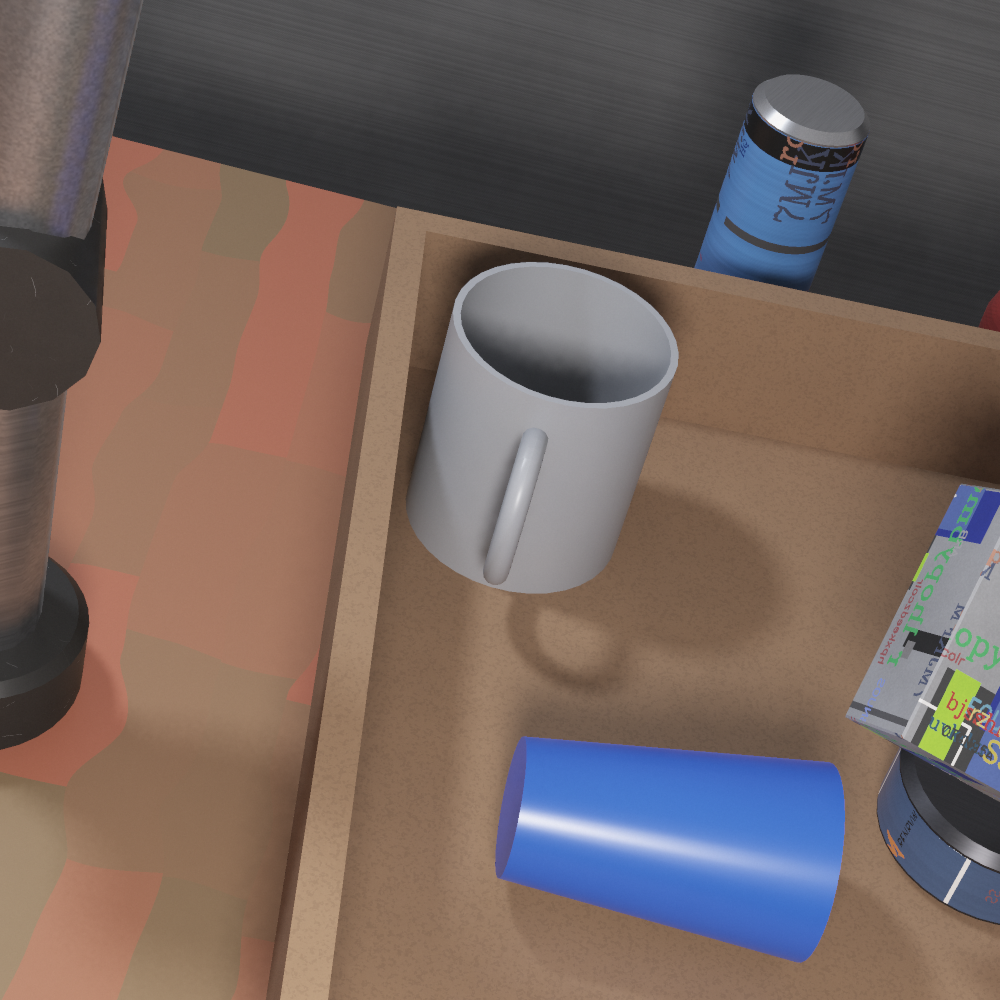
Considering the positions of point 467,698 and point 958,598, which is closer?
point 958,598

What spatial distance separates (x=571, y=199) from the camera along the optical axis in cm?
140.6

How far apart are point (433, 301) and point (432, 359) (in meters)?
0.031

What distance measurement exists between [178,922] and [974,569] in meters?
0.288

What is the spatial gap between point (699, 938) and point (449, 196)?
73.1 cm

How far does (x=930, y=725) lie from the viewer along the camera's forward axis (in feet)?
2.369

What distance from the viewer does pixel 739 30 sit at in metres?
1.317

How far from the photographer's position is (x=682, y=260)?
1425 millimetres

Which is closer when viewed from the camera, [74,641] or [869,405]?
[74,641]

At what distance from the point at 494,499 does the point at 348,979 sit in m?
0.208

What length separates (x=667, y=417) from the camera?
3.267 feet

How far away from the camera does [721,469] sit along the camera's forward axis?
0.977 metres

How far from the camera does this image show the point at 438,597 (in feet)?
2.883

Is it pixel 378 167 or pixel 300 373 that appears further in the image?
pixel 378 167

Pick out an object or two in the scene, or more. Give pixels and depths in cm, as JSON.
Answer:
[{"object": "cup", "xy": [679, 838], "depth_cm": 73.6}]

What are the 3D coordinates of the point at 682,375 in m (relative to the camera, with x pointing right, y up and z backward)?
(0.080, 0.055, -0.980)

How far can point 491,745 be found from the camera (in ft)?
2.712

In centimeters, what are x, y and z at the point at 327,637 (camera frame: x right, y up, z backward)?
(-6.2, -4.9, -79.6)
